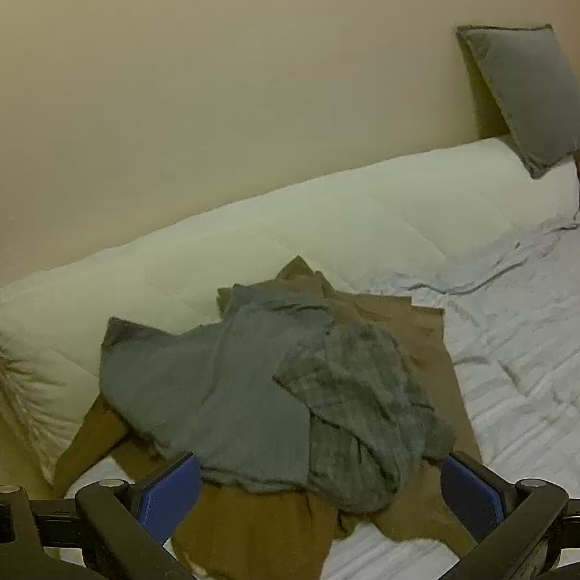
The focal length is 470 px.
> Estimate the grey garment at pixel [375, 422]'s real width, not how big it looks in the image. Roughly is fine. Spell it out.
One hundred thirty-five millimetres
